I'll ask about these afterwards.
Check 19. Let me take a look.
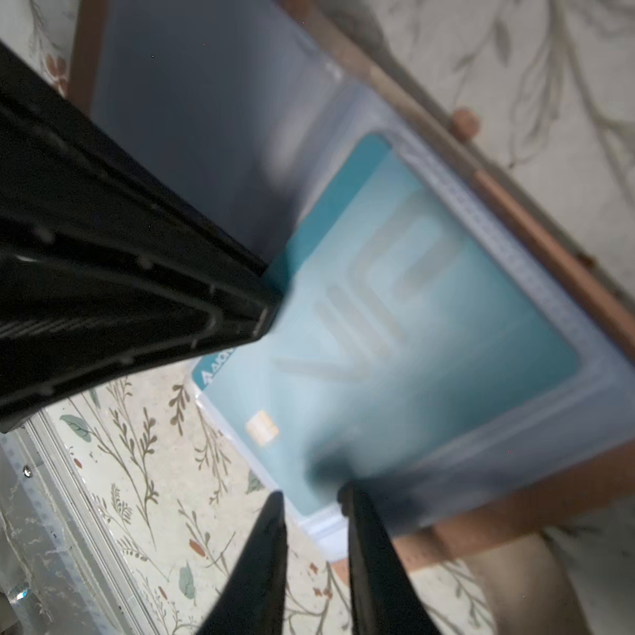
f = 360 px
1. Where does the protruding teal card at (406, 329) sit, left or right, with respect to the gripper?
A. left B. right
B.
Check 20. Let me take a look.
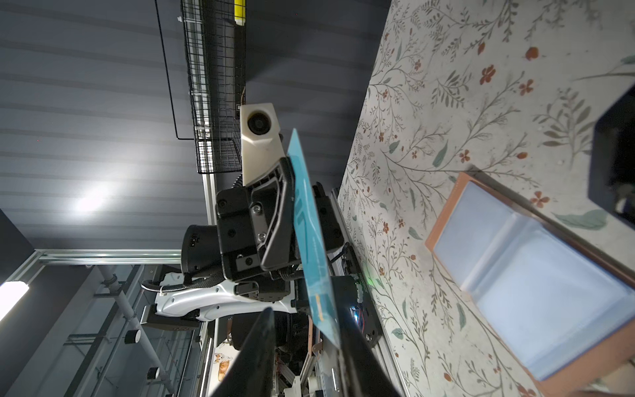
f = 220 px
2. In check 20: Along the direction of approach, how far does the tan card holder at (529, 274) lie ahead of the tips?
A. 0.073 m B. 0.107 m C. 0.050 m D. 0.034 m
A.
